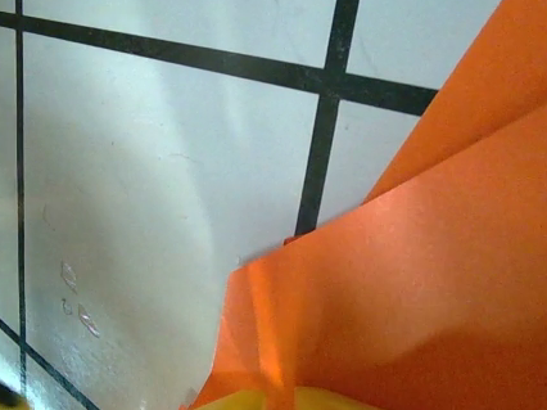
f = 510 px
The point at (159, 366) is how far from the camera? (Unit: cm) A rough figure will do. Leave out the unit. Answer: 12
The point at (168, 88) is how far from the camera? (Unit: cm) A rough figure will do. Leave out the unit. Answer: 10
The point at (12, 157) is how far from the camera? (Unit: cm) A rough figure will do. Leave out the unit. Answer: 15
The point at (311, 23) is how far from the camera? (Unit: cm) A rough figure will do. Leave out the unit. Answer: 8
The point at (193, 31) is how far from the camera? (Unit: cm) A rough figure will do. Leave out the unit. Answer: 10
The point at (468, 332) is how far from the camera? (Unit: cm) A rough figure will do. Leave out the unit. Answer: 7
